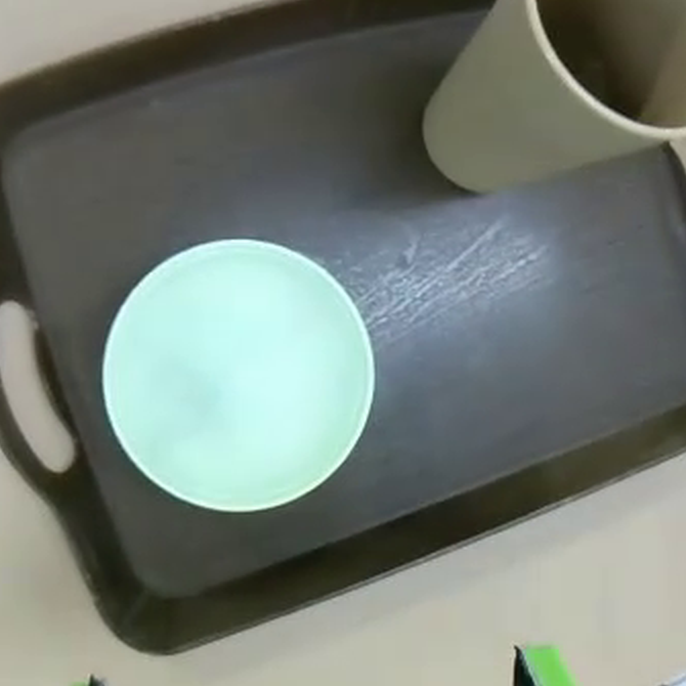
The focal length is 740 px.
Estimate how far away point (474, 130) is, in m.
0.300
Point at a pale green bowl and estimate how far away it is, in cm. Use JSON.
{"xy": [238, 353], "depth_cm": 35.6}
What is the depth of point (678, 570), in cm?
43.8
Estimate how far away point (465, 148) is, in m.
0.323
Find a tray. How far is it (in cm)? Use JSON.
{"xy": [562, 340], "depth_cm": 39.6}
